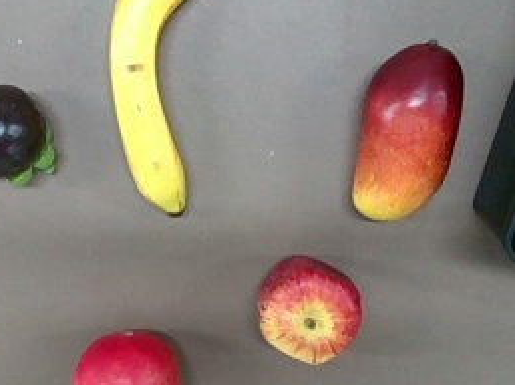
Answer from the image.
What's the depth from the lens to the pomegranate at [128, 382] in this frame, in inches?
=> 20.2 inches
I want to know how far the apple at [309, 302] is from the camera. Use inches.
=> 19.6 inches
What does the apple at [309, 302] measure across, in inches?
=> 2.7 inches
